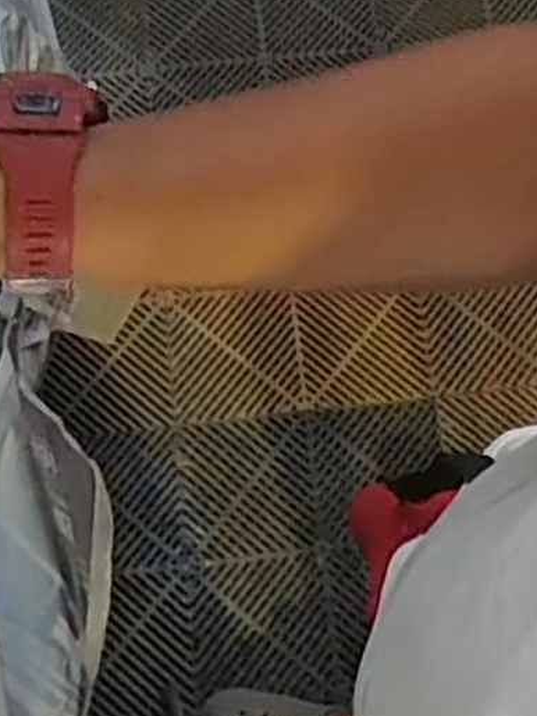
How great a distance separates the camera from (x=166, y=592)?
139.0cm

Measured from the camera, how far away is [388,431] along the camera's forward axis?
57.21 inches

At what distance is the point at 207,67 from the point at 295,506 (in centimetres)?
71.8

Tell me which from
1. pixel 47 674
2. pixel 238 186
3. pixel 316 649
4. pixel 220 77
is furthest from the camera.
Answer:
pixel 220 77

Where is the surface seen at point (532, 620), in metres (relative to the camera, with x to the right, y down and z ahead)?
(0.091, 0.090, 0.339)

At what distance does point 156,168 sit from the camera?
315 millimetres

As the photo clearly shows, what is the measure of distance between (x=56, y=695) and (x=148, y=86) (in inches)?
42.98

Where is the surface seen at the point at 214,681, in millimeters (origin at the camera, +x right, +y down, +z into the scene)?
(-73, 440, 1365)

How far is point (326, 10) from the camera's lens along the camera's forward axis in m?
1.57

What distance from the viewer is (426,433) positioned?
145.1 centimetres

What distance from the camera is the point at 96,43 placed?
149.8cm

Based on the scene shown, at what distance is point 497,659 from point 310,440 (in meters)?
1.11

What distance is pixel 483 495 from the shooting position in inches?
17.11

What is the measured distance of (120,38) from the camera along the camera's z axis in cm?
150.8

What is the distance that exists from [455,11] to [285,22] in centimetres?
30.2

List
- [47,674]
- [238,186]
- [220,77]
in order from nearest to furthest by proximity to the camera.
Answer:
[238,186] → [47,674] → [220,77]

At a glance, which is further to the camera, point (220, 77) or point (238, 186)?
point (220, 77)

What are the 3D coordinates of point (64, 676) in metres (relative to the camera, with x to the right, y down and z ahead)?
(-0.135, 0.209, 0.662)

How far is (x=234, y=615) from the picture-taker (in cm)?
139.2

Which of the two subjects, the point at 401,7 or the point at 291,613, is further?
the point at 401,7

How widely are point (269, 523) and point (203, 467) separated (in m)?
0.13

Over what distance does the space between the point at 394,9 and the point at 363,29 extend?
7.1 cm

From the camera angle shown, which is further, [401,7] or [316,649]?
[401,7]
